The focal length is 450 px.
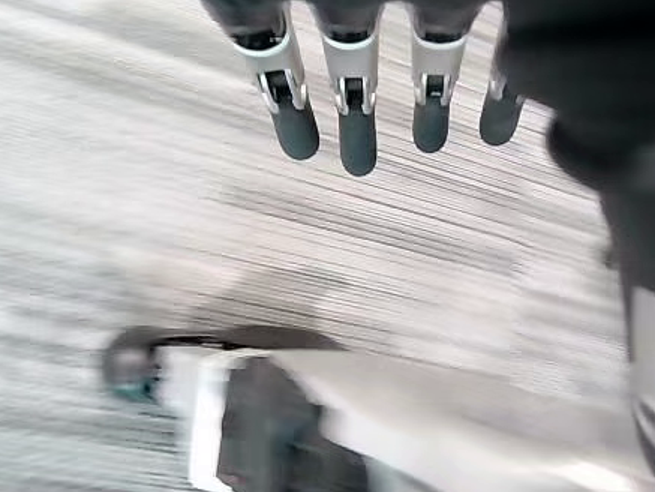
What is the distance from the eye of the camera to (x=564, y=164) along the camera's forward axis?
58 millimetres

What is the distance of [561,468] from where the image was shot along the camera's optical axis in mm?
115

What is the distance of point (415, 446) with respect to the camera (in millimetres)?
132

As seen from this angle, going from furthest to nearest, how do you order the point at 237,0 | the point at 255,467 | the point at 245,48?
1. the point at 255,467
2. the point at 245,48
3. the point at 237,0

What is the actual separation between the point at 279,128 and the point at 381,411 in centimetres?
10.4

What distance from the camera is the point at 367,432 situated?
143mm

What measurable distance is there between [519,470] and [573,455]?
1.6cm

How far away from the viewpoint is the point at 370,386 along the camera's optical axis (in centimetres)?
15.4

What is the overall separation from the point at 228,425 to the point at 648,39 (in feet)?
0.681

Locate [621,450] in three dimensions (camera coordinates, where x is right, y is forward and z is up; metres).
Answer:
(0.079, 0.116, -0.055)

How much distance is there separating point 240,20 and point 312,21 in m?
0.438

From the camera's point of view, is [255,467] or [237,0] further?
[255,467]

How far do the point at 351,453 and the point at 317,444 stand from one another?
1.4 cm

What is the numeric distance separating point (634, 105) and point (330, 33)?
2.73 inches

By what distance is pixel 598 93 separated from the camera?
4.7 centimetres

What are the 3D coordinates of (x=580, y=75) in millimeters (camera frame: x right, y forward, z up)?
(28, 48, 19)

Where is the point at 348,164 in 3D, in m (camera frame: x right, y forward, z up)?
(0.009, 0.177, 0.032)

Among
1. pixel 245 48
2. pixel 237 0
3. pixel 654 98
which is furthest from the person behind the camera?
pixel 245 48

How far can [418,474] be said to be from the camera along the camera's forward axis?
0.131m

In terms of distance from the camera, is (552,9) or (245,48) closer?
(552,9)

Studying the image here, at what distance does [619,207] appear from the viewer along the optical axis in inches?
2.17

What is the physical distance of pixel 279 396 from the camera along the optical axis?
17.2cm
